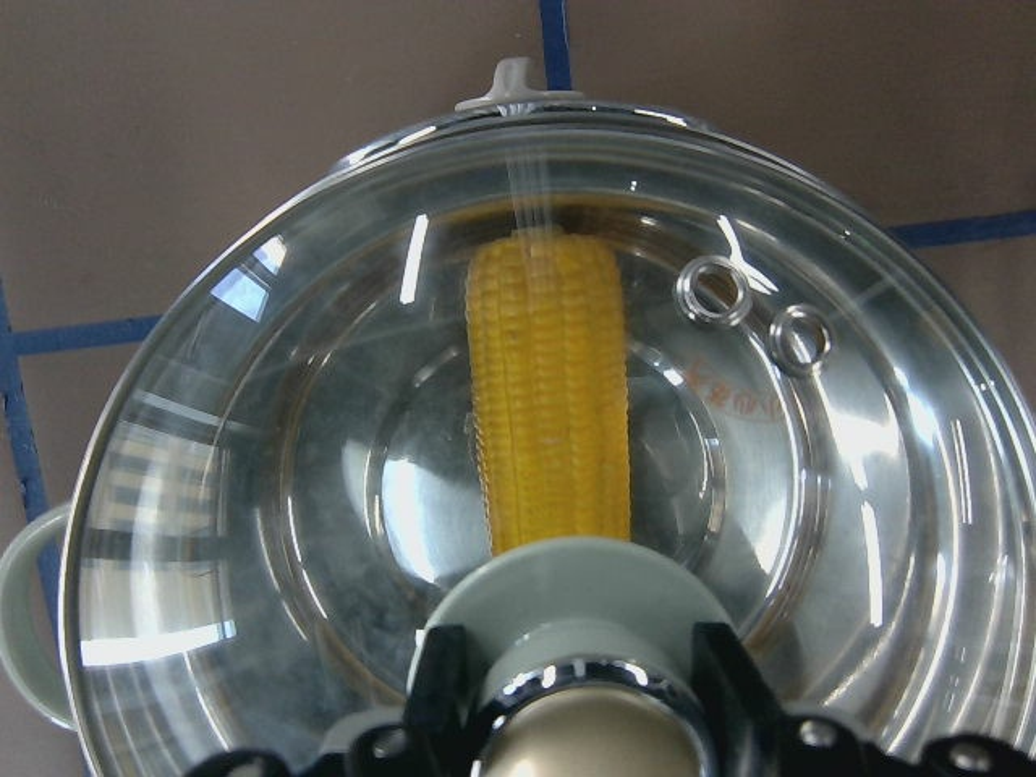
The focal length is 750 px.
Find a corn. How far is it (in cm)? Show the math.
Location: (544, 292)
Opposite edges: (472, 394), (626, 383)
Apparent size = √((626 − 472)² + (394 − 383)²) = 154 px
Physical size ≈ 4.8 cm
Depth = focal length × physical size / apparent size = 750 × 4.8 / 154 = 23.4 cm
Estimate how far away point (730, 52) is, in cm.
29.9
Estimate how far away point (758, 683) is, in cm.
12.7
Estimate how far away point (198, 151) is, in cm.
29.8
